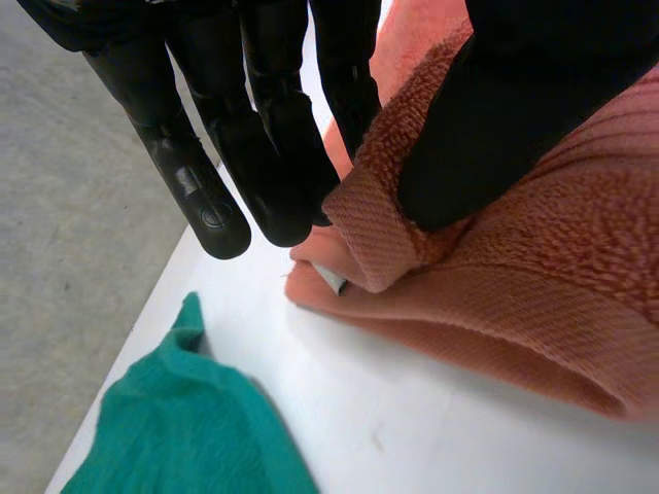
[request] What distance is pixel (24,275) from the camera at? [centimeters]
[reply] 51.1 centimeters
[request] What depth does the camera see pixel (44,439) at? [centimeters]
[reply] 53.5 centimeters
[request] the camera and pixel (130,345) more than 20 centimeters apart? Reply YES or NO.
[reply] YES
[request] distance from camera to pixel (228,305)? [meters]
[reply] 0.322 meters
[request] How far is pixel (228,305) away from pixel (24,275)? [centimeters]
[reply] 36.2 centimeters
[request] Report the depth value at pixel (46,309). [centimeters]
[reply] 52.6 centimeters
